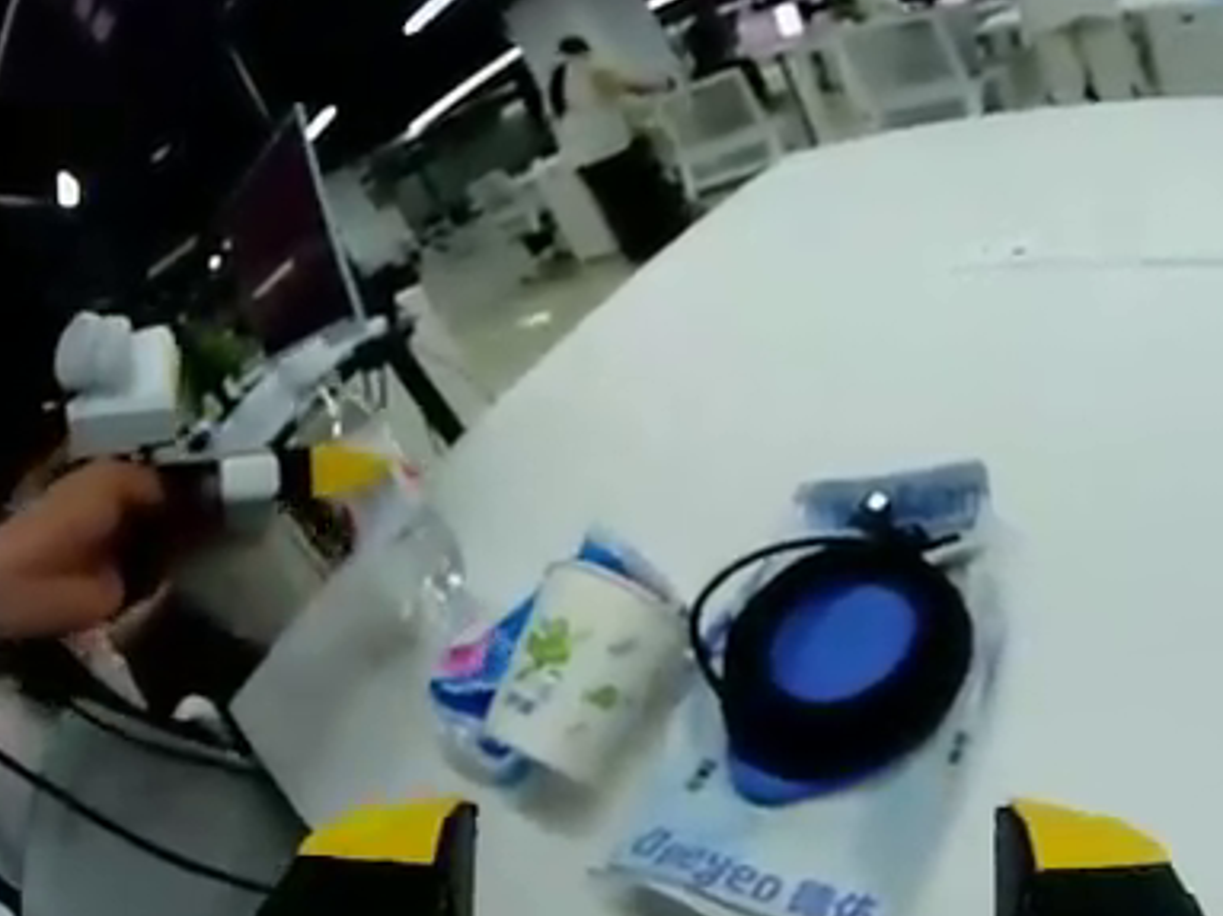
From the lens, the paper cup @ <605, 643> is about 27 cm away.
From the lens, the blue-and-white packet @ <819, 872> is about 20 cm away.
The width of the paper cup @ <605, 643> is 6 cm.
The direct distance between the paper cup @ <605, 643> and the blue-and-white packet @ <819, 872> works out to 12 cm.
